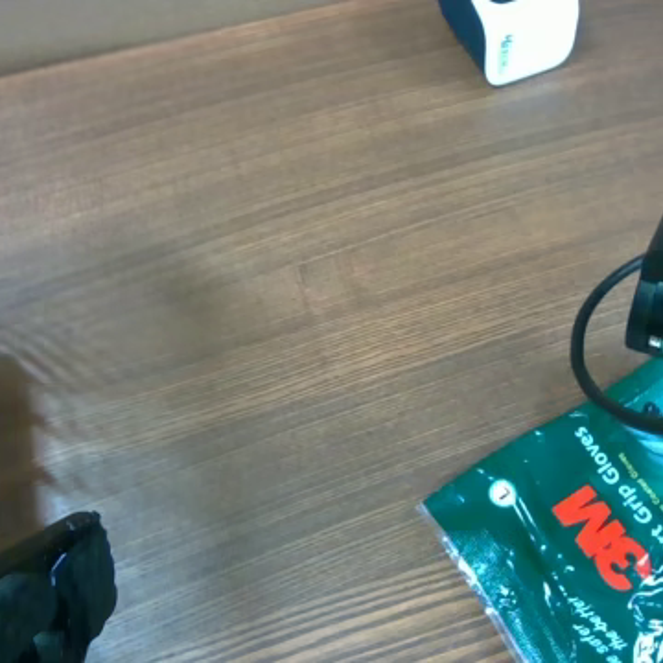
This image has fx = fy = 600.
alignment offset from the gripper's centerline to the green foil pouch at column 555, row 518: 9 centimeters right / 17 centimeters down
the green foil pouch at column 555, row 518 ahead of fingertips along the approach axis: 19 centimeters
